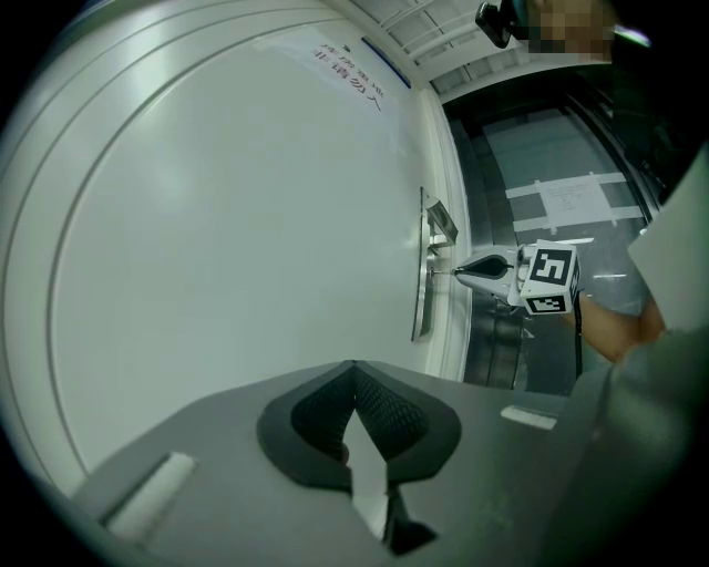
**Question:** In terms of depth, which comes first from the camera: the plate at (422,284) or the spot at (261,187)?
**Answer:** The spot at (261,187)

